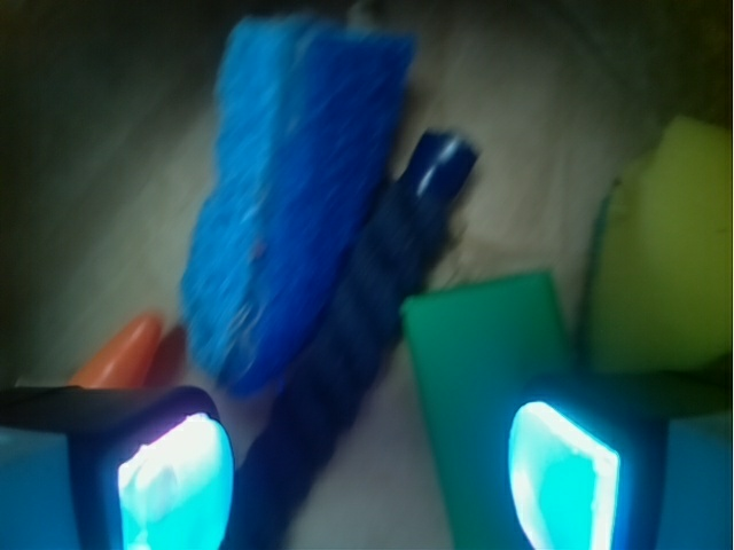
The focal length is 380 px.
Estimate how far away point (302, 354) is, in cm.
8.0
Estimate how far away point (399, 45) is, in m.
0.06
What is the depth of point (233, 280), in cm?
6.7
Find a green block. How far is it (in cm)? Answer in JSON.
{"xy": [483, 338], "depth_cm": 7.1}
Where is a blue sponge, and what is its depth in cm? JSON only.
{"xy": [310, 88], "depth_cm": 5.4}
